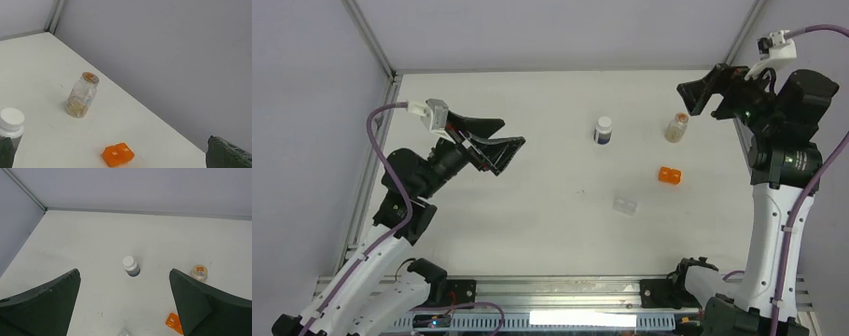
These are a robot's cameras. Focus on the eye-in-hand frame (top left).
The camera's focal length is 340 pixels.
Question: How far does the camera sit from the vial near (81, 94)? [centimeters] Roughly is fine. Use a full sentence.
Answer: The estimated depth of the vial near (81, 94) from the camera is 71 cm.

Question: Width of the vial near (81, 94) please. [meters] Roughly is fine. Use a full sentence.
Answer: The estimated width of the vial near (81, 94) is 0.05 m.

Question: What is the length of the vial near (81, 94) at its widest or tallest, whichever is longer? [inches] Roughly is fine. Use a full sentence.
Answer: Based on the photo, the length of the vial near (81, 94) is estimated at 4 in.

